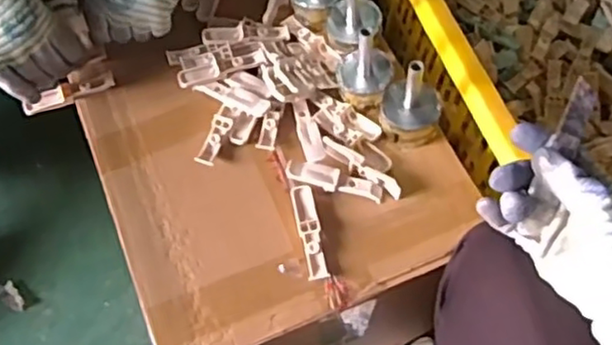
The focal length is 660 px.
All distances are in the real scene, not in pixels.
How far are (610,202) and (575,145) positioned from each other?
0.182 ft

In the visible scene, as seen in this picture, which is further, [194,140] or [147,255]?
[194,140]

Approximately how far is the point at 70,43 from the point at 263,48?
21.1 cm

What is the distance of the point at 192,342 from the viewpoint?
1.964 ft

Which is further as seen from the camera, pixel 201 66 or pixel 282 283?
pixel 201 66

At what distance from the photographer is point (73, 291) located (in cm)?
97.4

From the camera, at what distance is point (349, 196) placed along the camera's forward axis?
0.682m

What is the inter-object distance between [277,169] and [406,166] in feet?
0.454

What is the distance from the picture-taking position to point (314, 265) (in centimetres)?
64.1

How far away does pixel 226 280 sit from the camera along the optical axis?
63.4 centimetres

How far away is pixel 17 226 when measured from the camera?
40.59 inches

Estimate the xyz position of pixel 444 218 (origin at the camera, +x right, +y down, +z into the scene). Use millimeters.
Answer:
(141, 46, 677)

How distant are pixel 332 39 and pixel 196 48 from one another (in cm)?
15.8

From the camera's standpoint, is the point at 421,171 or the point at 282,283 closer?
the point at 282,283

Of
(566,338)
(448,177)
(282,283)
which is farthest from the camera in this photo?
(448,177)

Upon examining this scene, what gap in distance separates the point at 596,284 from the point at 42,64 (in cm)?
54.9

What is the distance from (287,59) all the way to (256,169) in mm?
131

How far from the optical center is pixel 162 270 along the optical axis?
0.634 m

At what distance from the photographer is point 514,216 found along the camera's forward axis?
0.490m

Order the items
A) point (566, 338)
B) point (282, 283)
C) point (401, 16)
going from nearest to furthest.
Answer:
point (566, 338)
point (282, 283)
point (401, 16)

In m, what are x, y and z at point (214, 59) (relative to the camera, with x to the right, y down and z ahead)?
(-0.104, -0.128, 0.741)

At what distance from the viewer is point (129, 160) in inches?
27.32

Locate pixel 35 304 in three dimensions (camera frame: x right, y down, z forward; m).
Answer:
(-0.399, 0.195, 0.964)
